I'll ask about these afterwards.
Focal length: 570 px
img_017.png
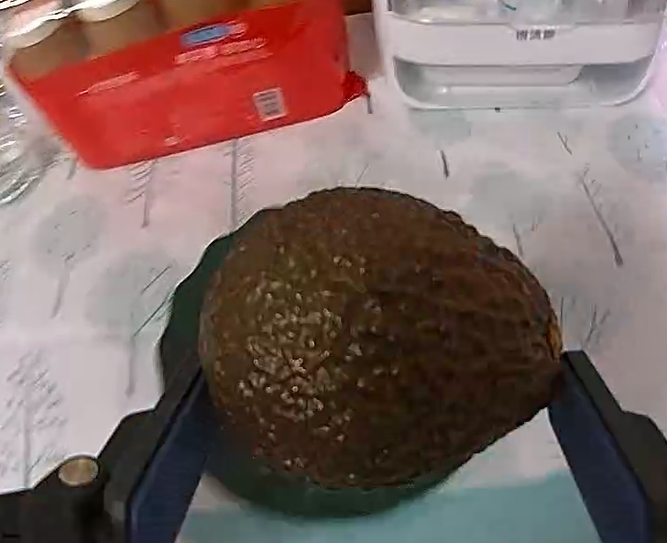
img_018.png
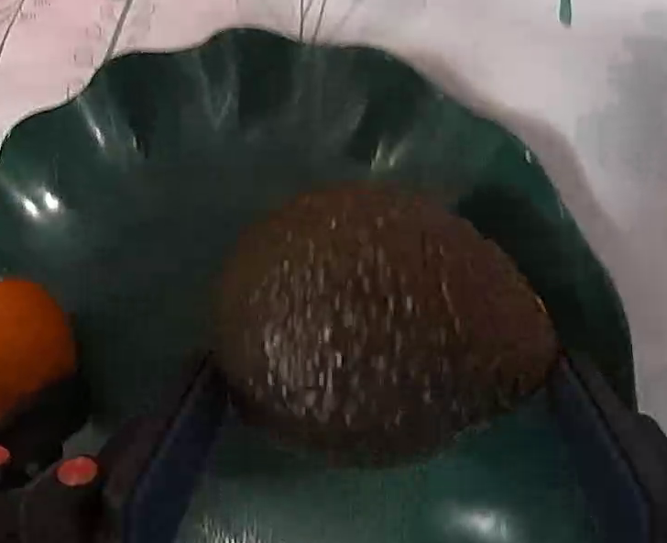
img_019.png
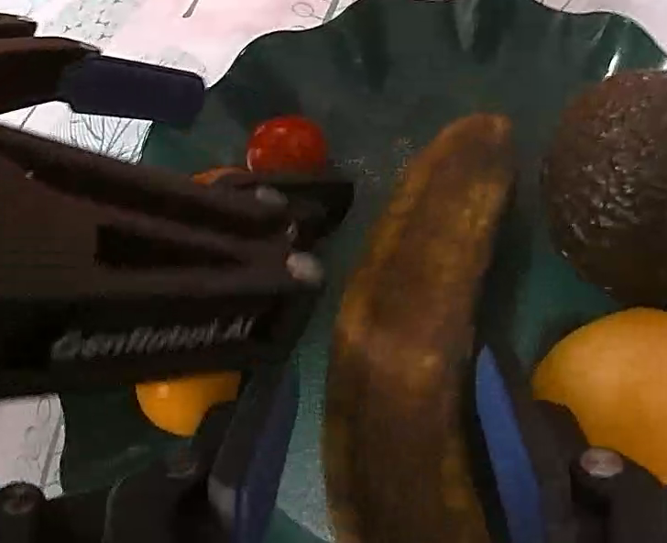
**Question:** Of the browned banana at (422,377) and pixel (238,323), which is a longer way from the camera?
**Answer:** the browned banana at (422,377)

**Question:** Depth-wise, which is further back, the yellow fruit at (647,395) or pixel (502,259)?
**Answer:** pixel (502,259)

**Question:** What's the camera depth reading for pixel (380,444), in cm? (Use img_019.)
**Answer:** around 12.1 cm

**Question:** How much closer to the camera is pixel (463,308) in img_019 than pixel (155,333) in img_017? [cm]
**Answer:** 29.6 cm

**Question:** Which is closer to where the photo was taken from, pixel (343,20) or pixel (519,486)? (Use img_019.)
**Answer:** pixel (519,486)

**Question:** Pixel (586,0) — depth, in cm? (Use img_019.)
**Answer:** around 20.0 cm

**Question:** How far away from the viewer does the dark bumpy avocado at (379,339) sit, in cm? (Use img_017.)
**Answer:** around 9.1 cm

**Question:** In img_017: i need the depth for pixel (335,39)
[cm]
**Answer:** around 44.6 cm

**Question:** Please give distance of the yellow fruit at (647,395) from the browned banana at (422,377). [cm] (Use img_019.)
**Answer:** around 5.0 cm

